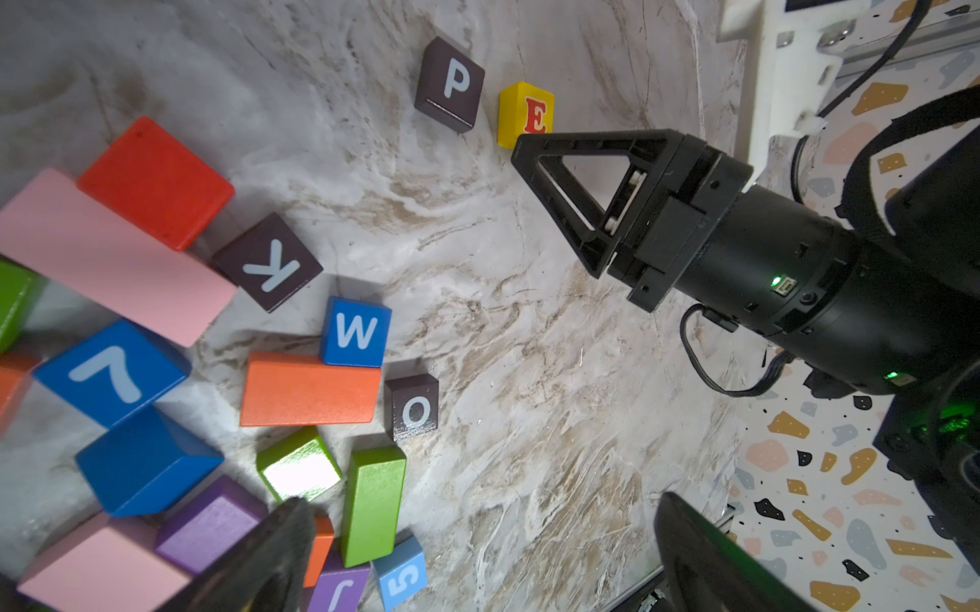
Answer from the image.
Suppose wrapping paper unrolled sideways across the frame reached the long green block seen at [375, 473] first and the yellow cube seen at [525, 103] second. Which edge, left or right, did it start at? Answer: Left.
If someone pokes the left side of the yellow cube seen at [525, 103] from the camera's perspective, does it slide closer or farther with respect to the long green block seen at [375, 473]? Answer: Farther.
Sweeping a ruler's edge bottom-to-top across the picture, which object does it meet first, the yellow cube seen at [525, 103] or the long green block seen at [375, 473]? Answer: The long green block.
